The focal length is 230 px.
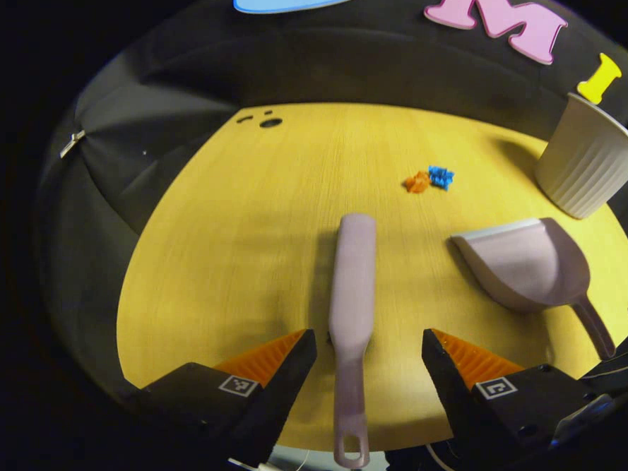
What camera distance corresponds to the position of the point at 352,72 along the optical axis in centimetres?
38.6

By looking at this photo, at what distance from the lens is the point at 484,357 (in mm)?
78

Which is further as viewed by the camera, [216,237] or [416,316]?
[216,237]

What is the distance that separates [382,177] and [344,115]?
0.856 ft

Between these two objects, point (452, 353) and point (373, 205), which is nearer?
point (452, 353)

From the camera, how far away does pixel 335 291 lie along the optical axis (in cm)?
16.7

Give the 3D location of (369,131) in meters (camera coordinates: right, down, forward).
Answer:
(0.102, -0.242, 0.407)

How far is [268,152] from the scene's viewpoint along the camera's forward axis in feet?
1.273

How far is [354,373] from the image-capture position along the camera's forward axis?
120mm

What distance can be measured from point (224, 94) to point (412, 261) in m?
0.642

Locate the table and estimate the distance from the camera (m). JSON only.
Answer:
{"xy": [219, 242], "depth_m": 0.281}

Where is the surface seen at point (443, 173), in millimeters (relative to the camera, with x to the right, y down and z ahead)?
(184, -105, 278)

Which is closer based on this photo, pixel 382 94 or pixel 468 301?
pixel 468 301

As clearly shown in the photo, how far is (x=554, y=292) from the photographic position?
163 mm

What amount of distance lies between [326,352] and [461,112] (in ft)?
2.168

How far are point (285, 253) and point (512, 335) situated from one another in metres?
0.292

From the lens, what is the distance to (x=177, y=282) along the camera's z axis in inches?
9.91

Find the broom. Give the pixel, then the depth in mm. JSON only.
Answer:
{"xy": [352, 306], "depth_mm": 154}

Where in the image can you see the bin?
(588, 159)

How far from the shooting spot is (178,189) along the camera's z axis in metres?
0.362

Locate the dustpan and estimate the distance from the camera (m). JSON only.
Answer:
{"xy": [527, 263], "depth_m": 0.202}
